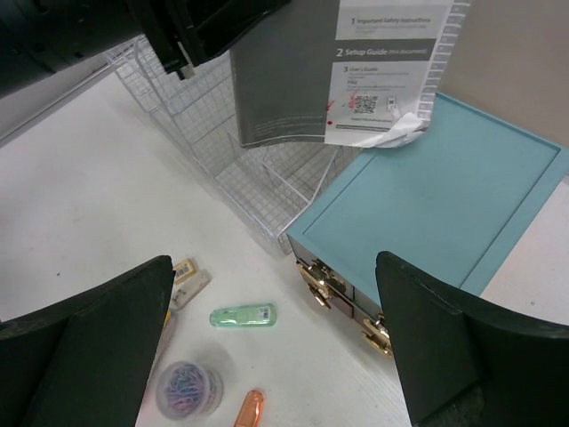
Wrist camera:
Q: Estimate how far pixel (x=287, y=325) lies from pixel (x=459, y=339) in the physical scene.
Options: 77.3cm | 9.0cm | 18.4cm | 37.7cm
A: 37.7cm
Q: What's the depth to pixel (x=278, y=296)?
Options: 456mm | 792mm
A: 456mm
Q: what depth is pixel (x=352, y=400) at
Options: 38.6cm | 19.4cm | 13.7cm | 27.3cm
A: 38.6cm
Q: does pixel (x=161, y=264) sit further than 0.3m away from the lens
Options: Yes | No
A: No
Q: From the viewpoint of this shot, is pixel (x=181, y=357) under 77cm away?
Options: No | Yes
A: Yes
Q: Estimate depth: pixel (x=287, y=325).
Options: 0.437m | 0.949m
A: 0.437m
